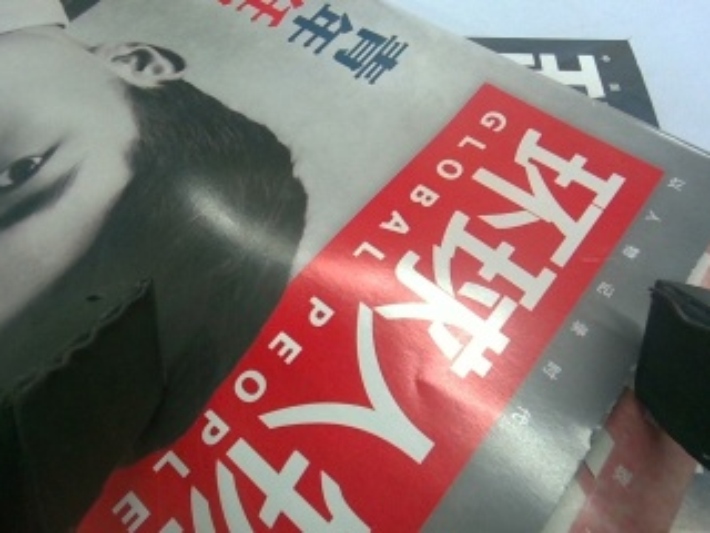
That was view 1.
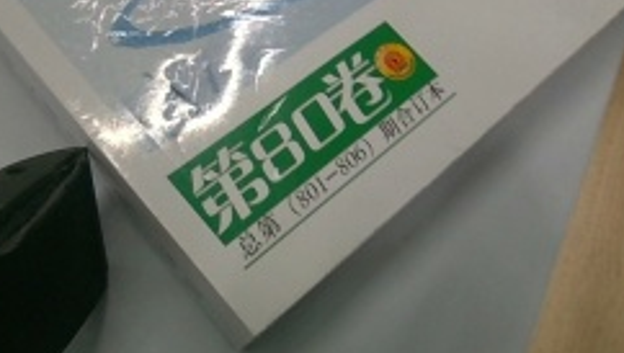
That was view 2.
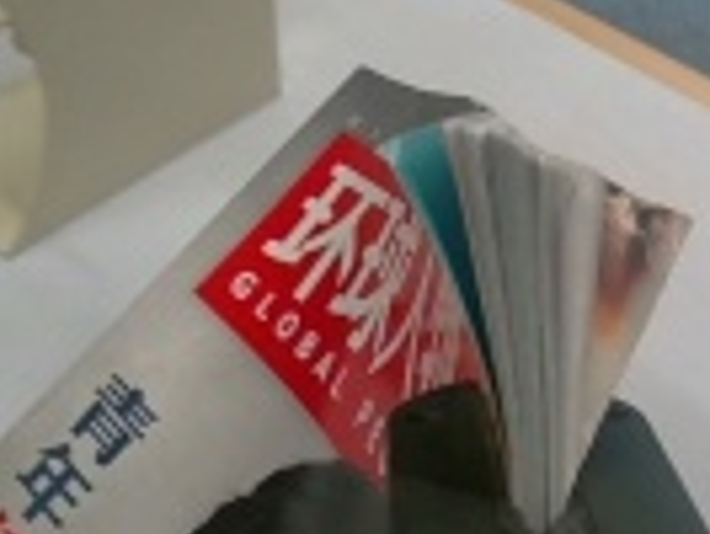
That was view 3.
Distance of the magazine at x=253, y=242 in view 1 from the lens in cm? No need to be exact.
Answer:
10
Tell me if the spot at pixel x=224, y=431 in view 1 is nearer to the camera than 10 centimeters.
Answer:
yep
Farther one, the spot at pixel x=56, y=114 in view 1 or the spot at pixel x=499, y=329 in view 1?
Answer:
spot at pixel x=56, y=114 in view 1
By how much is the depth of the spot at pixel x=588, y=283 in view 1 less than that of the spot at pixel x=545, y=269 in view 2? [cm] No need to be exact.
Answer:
3
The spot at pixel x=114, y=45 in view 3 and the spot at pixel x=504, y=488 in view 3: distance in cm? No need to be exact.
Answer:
34
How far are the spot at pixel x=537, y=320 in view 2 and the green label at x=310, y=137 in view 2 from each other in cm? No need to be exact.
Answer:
6
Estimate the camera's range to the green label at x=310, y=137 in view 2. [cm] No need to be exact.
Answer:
11
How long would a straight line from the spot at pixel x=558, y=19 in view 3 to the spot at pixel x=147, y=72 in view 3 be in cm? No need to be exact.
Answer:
21
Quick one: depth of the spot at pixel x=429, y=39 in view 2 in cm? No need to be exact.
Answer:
12
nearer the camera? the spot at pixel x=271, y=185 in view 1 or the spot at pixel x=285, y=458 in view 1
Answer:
spot at pixel x=285, y=458 in view 1
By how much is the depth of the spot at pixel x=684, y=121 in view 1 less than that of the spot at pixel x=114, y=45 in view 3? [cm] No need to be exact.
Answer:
24
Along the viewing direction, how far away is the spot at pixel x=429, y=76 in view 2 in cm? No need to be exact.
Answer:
12
